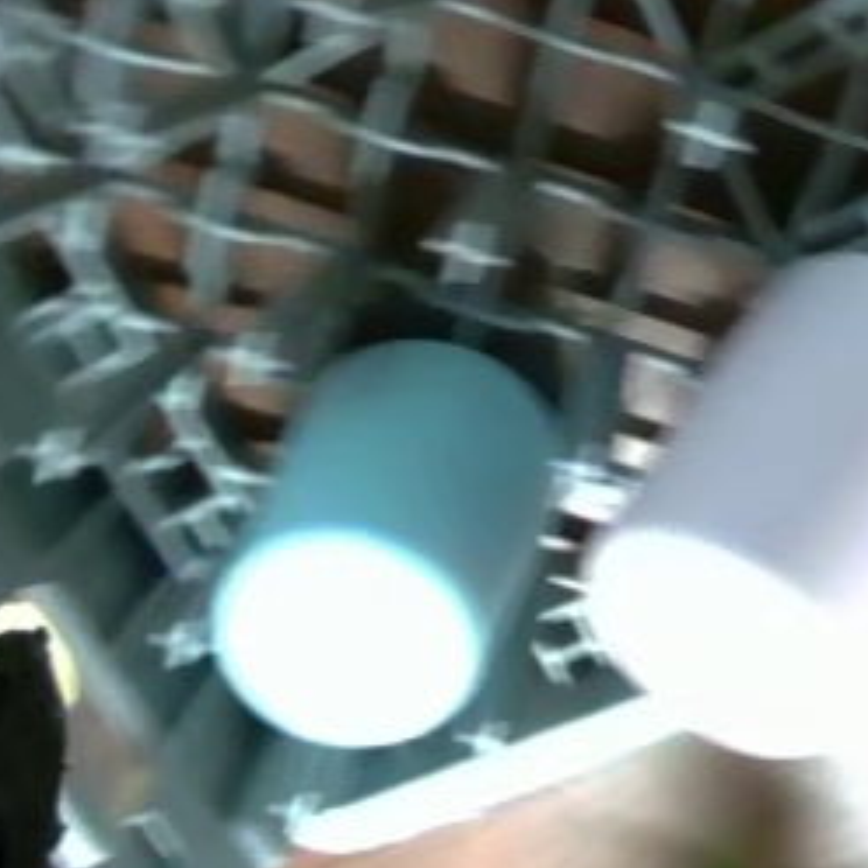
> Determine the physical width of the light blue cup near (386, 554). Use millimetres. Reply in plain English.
The breadth of the light blue cup near (386, 554) is about 60 mm.
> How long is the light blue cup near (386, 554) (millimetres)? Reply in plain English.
The longest measurement of the light blue cup near (386, 554) is around 103 mm.
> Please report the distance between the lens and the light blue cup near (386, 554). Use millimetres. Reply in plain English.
Along the camera's viewing axis, the light blue cup near (386, 554) is 234 mm out.
